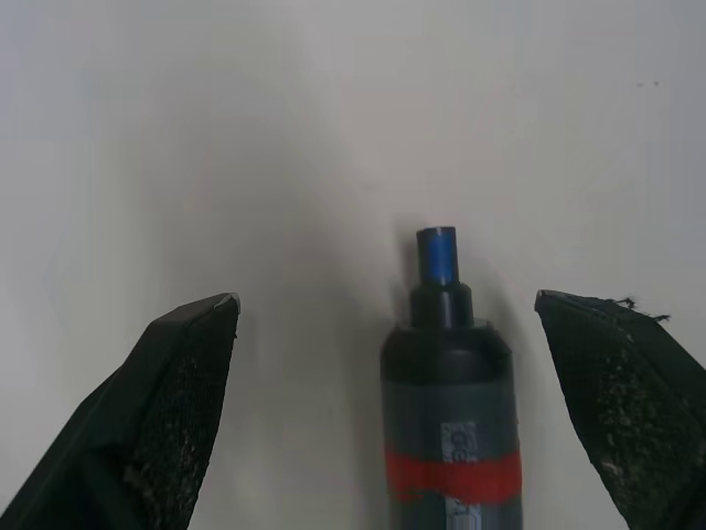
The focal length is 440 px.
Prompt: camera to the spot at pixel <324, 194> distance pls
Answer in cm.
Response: around 12.6 centimetres

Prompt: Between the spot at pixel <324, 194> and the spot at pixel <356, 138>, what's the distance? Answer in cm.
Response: around 1.9 centimetres

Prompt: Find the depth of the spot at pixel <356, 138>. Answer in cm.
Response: around 12.5 centimetres

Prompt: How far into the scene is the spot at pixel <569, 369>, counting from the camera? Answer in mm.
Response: around 88 millimetres

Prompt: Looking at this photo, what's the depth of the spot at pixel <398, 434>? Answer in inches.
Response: around 4.1 inches

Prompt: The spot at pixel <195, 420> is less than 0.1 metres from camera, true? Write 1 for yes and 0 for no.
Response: 1

